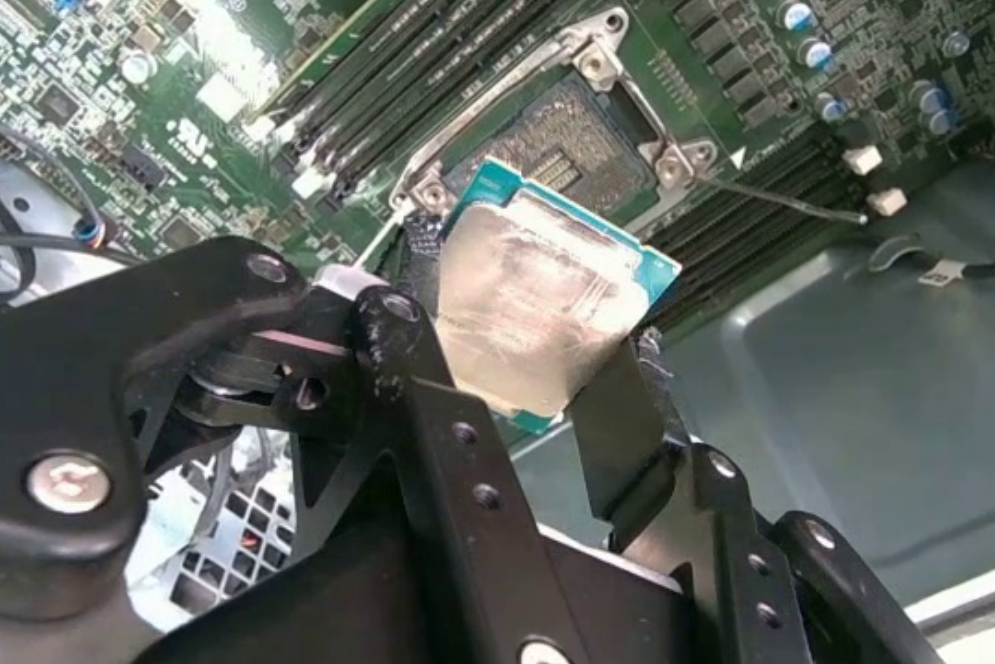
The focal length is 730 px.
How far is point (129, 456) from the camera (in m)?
0.07
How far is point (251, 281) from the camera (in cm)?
10.0
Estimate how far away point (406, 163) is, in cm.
26.0
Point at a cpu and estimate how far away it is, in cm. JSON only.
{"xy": [531, 292], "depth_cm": 14.3}
